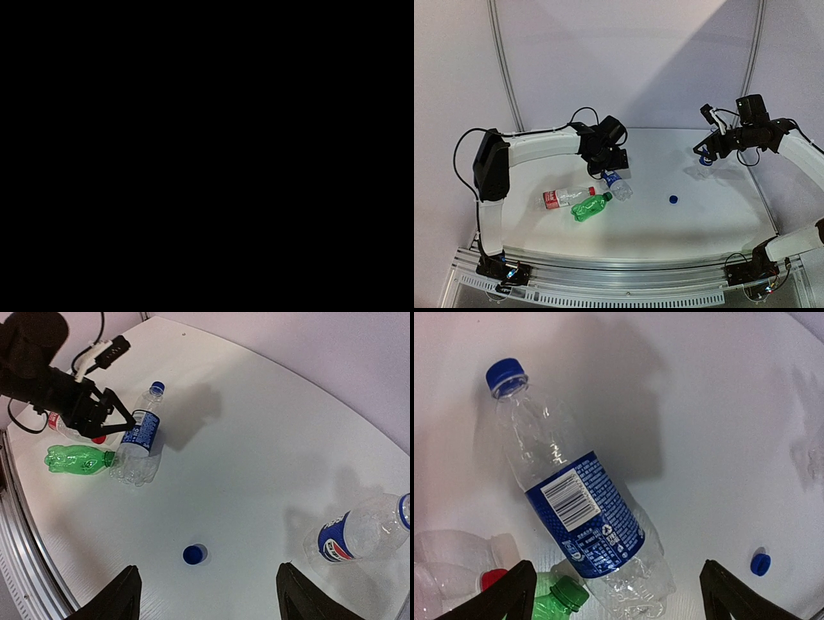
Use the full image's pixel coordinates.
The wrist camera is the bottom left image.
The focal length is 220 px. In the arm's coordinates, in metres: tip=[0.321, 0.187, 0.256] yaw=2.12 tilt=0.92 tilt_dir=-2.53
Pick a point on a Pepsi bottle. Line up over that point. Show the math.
Pepsi bottle: at (355, 538)
Where the gripper would land: (222, 573)
Gap right in the image ~ 0.140 m
Gap up in the image ~ 0.018 m
Image right, in the arm's axes = (cos(yaw), sin(yaw)) = (cos(2.12), sin(2.12)) = (-0.522, 0.853)
Image up, in the arm's axes = (-sin(yaw), cos(yaw)) = (-0.853, -0.522)
Move = gap right * image right + gap up * image up = 0.140 * (-0.522, 0.853) + 0.018 * (-0.853, -0.522) = (-0.088, 0.110) m
New position = tip + move = (0.321, 0.187) + (-0.088, 0.110) = (0.233, 0.297) m
Distance to move = sqrt((-0.088)**2 + 0.110**2) = 0.141 m
Lined up already (within 0.02 m)? 0.141 >= 0.02, so no
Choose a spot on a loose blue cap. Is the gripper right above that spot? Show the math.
Loose blue cap: at (194, 554)
Where the gripper would land: (222, 573)
Gap right in the image ~ -0.042 m
Gap up in the image ~ 0.031 m
Image right, in the arm's axes = (cos(yaw), sin(yaw)) = (cos(2.12), sin(2.12)) = (-0.522, 0.853)
Image up, in the arm's axes = (-sin(yaw), cos(yaw)) = (-0.853, -0.522)
Move = gap right * image right + gap up * image up = -0.042 * (-0.522, 0.853) + 0.031 * (-0.853, -0.522) = (-0.005, -0.052) m
New position = tip + move = (0.321, 0.187) + (-0.005, -0.052) = (0.316, 0.135) m
Distance to move = sqrt((-0.005)**2 + (-0.052)**2) = 0.052 m
Lined up (within 0.02 m)? 0.052 >= 0.02, so no
